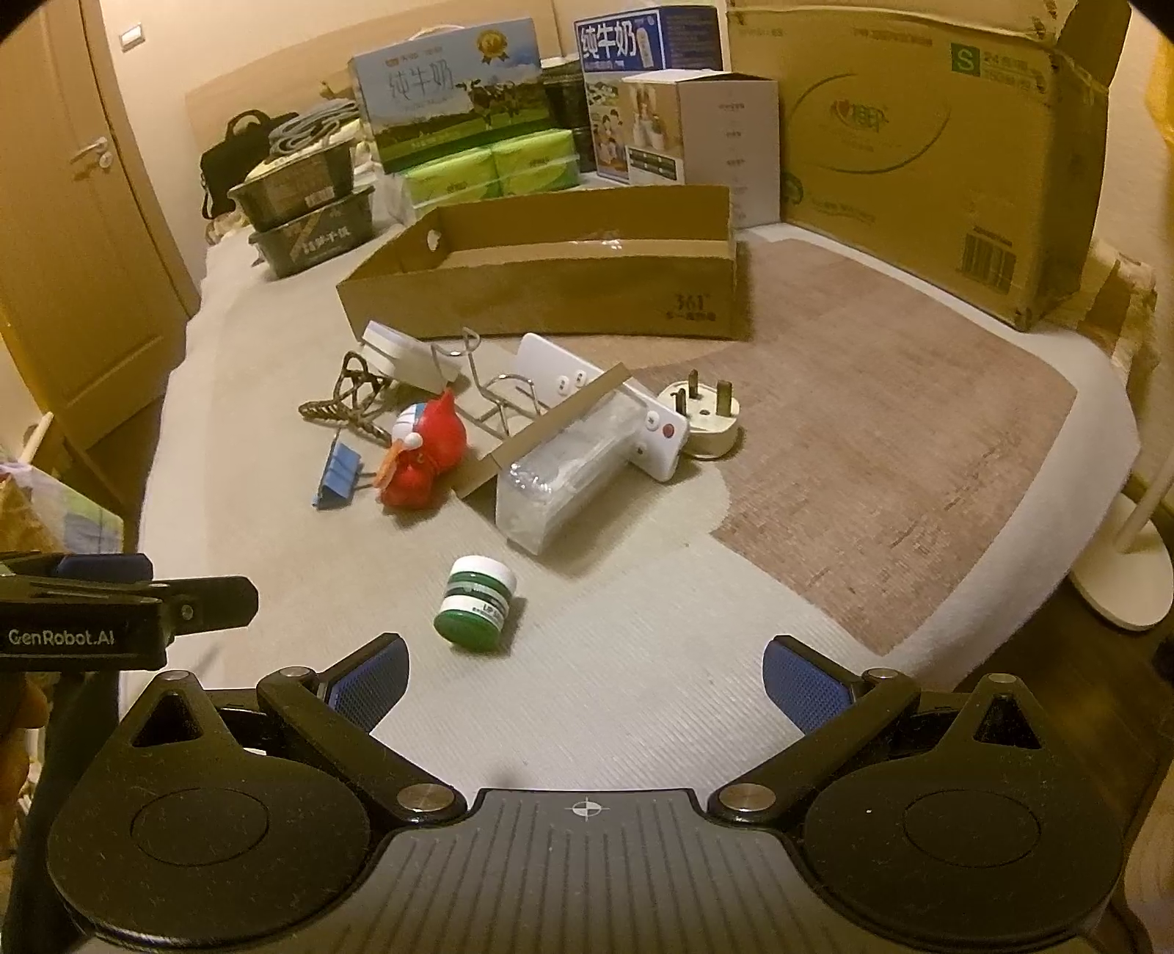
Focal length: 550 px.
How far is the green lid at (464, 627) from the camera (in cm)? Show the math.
True span ≈ 2.9 cm
Edges: (435, 616), (497, 641)
Apparent span = sqrt((497 - 435)^2 + (641 - 616)^2) = 67 px
Depth = focal length * true span / apparent span = 550 * 2.9 / 67 = 23.8 cm
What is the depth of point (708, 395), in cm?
31.7
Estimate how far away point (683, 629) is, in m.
0.234
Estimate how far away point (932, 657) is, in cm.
20.7
